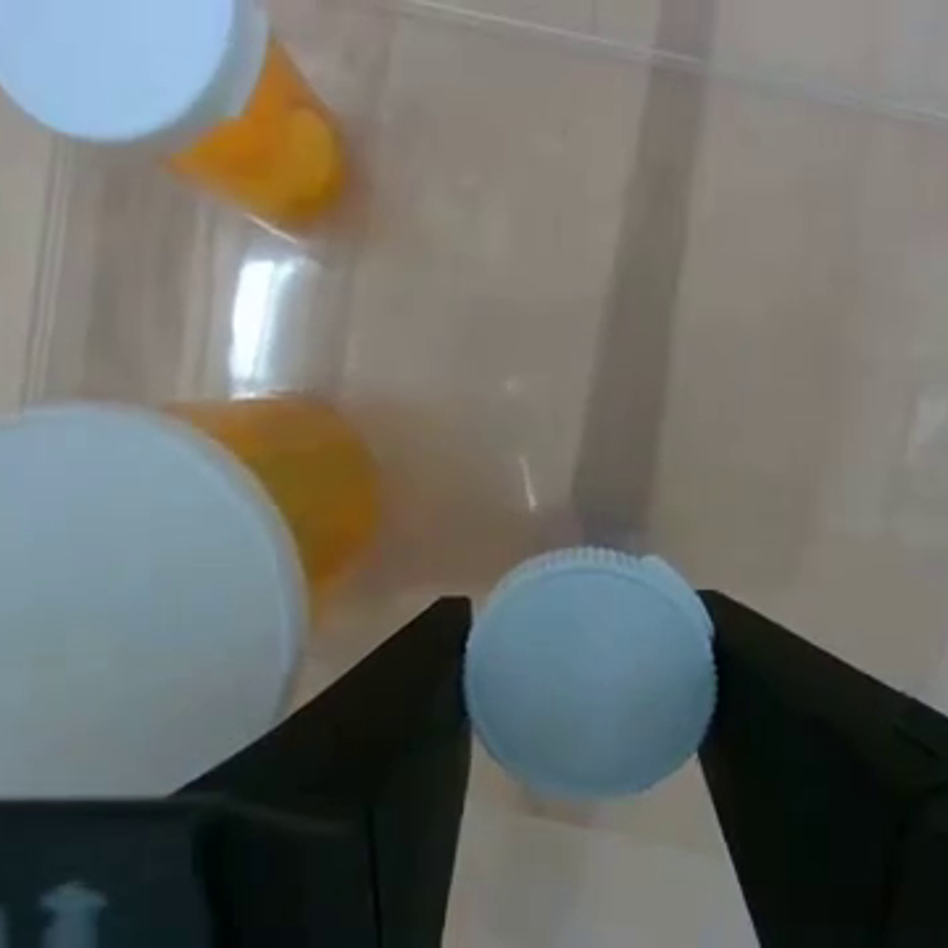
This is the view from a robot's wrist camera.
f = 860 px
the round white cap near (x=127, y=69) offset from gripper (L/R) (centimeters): left: 4.5
